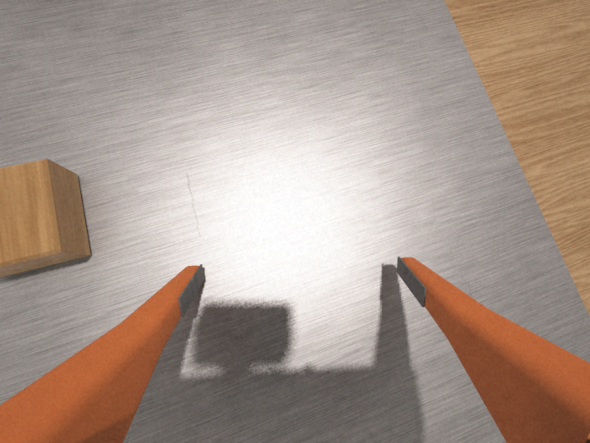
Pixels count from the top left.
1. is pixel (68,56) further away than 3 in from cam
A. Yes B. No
A
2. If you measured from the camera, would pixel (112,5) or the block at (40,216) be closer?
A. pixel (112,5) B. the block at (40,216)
B
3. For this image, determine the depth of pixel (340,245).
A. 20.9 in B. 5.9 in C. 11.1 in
B
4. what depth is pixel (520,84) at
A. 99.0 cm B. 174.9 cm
A
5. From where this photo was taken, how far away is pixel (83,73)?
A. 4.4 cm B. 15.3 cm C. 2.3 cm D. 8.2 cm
B
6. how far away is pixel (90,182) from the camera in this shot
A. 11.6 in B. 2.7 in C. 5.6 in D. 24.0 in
C
